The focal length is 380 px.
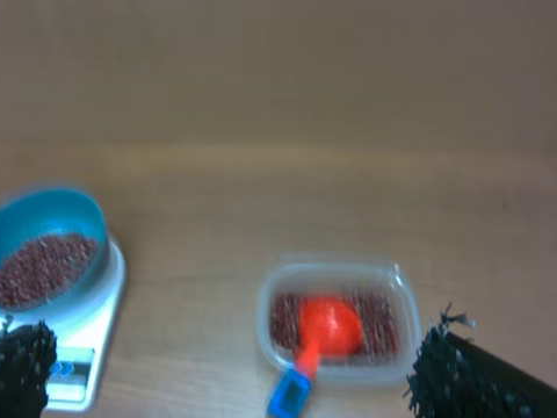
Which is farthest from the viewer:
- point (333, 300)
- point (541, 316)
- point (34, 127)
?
point (34, 127)

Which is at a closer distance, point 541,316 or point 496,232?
point 541,316

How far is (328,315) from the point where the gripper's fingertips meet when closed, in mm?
336

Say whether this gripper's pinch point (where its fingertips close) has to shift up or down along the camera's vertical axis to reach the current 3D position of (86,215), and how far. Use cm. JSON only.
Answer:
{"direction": "up", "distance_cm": 2.6}

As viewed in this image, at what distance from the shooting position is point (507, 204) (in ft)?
1.892

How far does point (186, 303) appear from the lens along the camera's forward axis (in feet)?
1.547

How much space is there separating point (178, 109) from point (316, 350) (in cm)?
42.7

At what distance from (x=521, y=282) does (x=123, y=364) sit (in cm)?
49.6

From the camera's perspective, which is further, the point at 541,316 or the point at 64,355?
the point at 541,316

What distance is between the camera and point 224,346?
1.444 ft

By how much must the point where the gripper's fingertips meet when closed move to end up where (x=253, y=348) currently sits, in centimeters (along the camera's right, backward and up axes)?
(-2.0, -34.5, -12.9)

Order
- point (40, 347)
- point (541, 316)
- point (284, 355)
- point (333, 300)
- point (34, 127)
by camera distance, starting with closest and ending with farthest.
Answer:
point (40, 347)
point (284, 355)
point (333, 300)
point (541, 316)
point (34, 127)

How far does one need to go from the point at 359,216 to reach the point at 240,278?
0.195 meters

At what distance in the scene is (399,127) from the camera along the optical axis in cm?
61.2

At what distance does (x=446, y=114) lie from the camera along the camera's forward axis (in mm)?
589

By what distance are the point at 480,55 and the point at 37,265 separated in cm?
62.7

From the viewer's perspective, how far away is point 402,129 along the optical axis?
2.020 feet

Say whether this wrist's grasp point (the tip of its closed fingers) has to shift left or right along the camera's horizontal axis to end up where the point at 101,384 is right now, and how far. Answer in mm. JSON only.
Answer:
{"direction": "left", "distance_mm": 191}

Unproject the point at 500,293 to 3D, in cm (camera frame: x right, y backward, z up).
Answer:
(27.1, -49.0, -10.3)

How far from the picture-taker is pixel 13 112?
615 mm

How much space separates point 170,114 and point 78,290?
33.5 cm

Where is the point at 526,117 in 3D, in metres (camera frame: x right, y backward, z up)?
(0.362, -0.590, 0.134)

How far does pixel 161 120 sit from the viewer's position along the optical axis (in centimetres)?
61.9

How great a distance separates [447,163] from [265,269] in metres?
0.347

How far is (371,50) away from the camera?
51.3 centimetres

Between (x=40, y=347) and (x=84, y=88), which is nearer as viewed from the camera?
(x=40, y=347)

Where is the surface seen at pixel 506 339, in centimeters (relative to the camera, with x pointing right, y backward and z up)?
(25.7, -45.4, -14.8)
